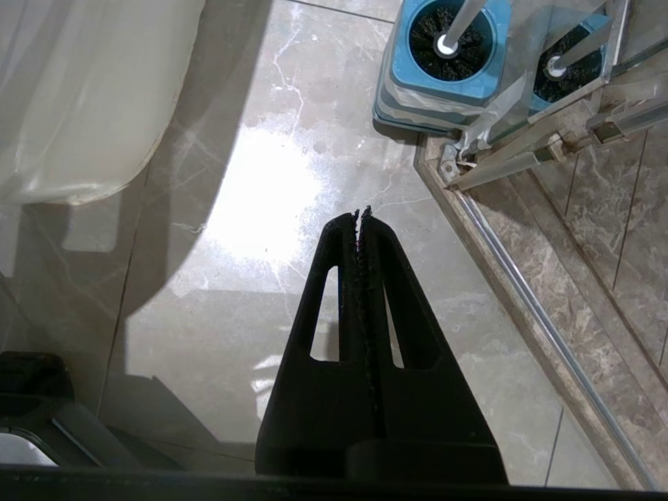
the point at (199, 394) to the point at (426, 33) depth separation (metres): 0.15
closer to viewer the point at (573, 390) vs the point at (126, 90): point at (126, 90)
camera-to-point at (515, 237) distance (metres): 0.56
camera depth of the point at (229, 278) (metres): 0.59
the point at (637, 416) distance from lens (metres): 0.57
